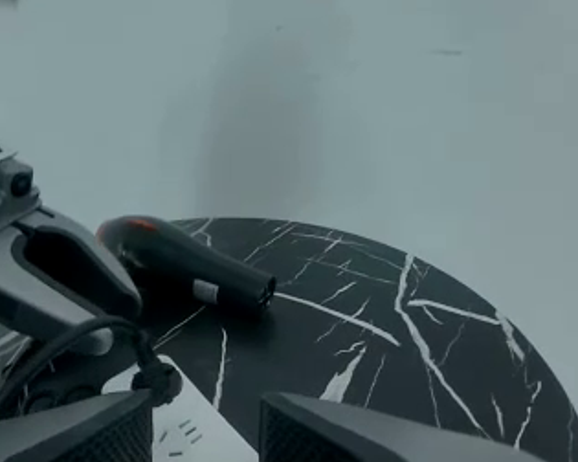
I want to know how far the point at (422, 239) is from the camera. Report lengths in mm.
Answer:
505 mm.
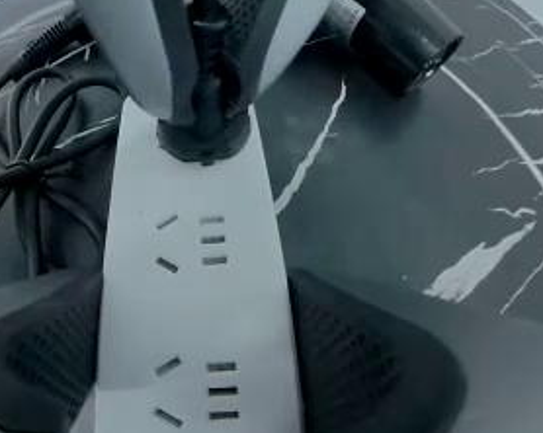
I want to know how far the point at (172, 162) is from the camera. Report lengths in mm.
Answer:
89 mm.
